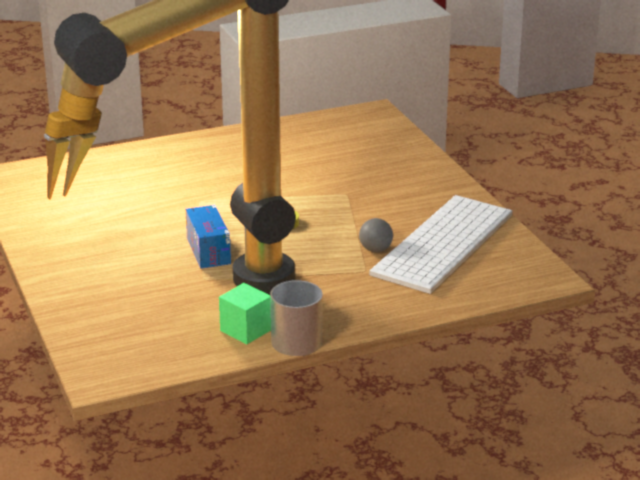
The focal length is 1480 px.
the mug at x=296, y=318 est. width: 0.3 feet
approx. length of the mug at x=296, y=318: 0.4 feet
the mug at x=296, y=318 distance to camera: 8.3 feet
the ball at x=376, y=235 breadth: 0.2 feet
